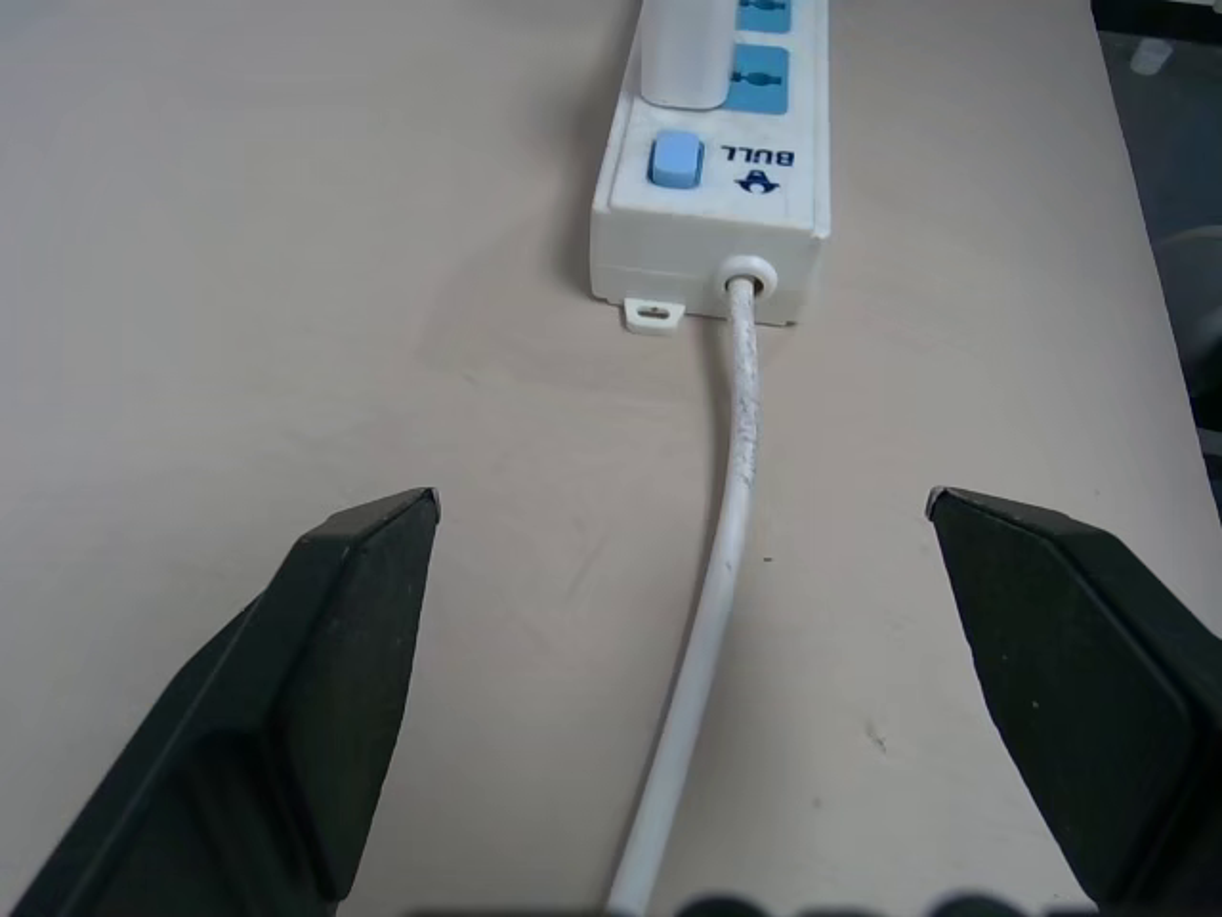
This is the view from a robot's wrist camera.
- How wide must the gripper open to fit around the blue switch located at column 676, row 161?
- 1.2 cm
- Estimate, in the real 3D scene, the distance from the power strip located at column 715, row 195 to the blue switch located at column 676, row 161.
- 1.2 cm
